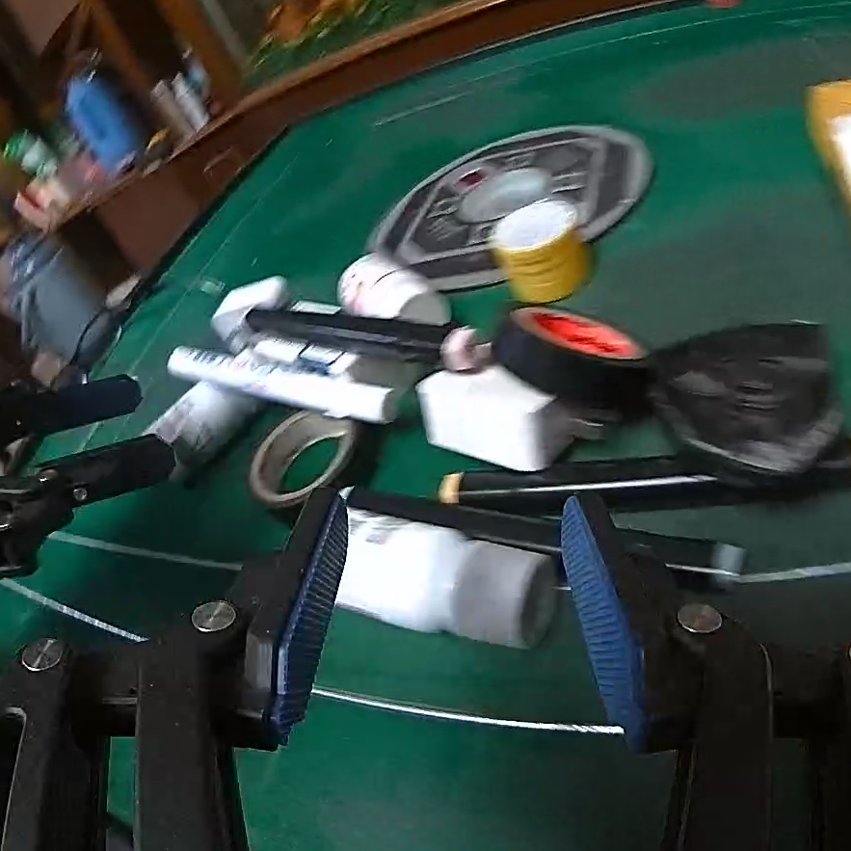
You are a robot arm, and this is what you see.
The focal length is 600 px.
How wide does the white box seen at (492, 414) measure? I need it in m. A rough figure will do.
0.03 meters
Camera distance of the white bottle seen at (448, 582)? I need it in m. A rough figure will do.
0.16 meters
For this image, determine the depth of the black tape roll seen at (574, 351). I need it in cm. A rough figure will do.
19 centimeters
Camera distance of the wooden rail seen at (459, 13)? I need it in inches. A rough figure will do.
47 inches
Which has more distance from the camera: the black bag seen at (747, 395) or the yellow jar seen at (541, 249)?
the yellow jar
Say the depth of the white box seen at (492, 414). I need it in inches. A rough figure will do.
8 inches
